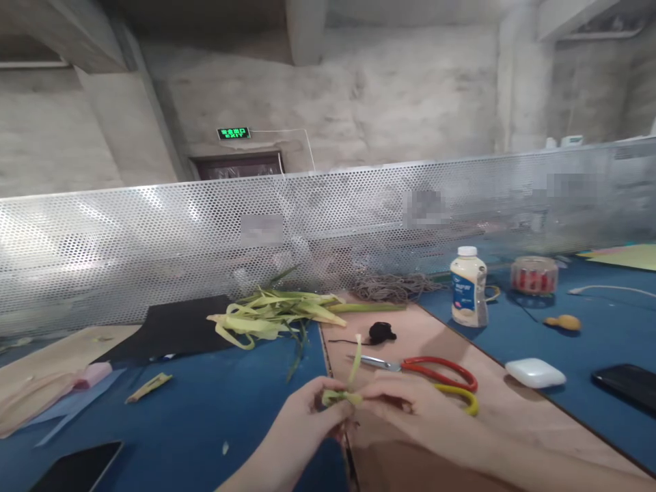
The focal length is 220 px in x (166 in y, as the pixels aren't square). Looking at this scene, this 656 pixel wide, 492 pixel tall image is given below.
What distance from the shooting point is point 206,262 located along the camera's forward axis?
624mm

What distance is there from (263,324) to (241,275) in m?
0.244

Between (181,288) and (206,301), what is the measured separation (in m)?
0.088

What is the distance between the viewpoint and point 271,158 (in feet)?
8.036

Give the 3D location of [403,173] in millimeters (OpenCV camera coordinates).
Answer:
(223, -283, 634)

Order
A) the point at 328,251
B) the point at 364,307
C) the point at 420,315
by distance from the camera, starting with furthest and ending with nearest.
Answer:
the point at 328,251
the point at 364,307
the point at 420,315

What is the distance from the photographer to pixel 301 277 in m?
0.674

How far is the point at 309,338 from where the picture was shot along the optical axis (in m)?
0.472

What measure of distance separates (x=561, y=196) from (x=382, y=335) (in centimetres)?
117.8

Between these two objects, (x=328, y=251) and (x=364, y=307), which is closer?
(x=364, y=307)

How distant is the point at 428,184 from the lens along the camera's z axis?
0.664 meters

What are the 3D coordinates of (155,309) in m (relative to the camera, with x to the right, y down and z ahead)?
(-0.523, 0.256, 0.647)

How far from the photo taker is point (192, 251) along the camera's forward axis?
2.011 feet

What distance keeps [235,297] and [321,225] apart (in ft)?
1.293

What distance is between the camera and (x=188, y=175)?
2356 millimetres

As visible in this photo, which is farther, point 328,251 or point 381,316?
point 328,251

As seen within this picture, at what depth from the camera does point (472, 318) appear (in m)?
0.438

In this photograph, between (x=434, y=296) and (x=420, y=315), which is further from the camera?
(x=434, y=296)

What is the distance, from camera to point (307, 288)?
0.690 meters

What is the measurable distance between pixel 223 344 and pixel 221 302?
0.198 metres

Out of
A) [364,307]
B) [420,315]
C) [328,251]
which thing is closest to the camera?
[420,315]

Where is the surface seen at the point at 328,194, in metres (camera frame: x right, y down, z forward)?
(0.000, -0.194, 0.614)

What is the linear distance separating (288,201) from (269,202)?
5.3 centimetres
